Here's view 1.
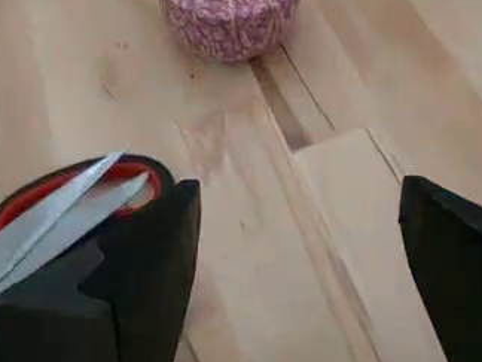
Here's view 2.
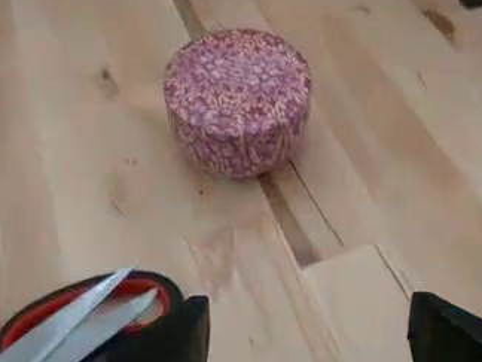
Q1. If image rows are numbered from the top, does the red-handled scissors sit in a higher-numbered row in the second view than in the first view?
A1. yes

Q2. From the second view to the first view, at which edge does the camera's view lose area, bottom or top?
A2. top

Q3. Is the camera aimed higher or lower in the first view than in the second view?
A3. lower

